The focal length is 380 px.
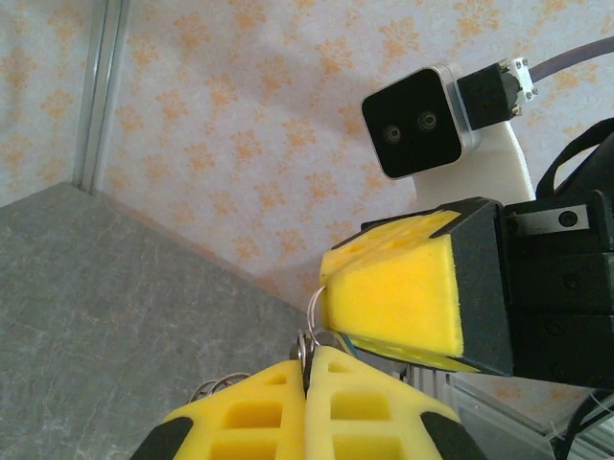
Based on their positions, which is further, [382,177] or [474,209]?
[382,177]

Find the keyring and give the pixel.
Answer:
(313,305)

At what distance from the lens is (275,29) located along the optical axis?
54.3cm

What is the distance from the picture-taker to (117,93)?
25.51 inches

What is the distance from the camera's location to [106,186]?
74.6 cm

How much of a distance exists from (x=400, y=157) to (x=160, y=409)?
0.434 m

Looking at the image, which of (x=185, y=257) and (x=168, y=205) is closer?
(x=185, y=257)

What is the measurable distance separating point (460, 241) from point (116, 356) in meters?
0.495

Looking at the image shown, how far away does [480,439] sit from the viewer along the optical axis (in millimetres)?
637

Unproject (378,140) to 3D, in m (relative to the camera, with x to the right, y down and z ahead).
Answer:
(0.036, -0.043, 0.179)

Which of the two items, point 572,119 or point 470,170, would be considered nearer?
point 470,170

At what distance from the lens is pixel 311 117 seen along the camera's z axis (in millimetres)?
586

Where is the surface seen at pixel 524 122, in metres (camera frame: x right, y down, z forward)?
(0.306, -0.150, 0.516)

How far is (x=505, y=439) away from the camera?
0.663 metres

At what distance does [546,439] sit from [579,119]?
575mm

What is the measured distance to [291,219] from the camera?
26.57 inches

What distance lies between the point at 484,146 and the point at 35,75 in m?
0.614

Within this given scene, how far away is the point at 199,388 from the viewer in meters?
0.479
